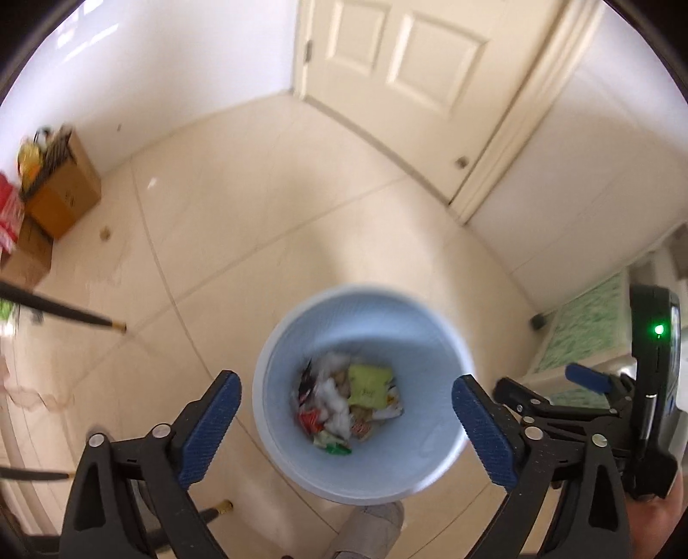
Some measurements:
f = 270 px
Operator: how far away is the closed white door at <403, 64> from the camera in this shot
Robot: 500 millimetres
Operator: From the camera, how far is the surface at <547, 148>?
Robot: 403 millimetres
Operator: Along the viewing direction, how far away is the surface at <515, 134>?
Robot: 417 millimetres
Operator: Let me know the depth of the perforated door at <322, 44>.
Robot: No perforated door in view, so I can't say.
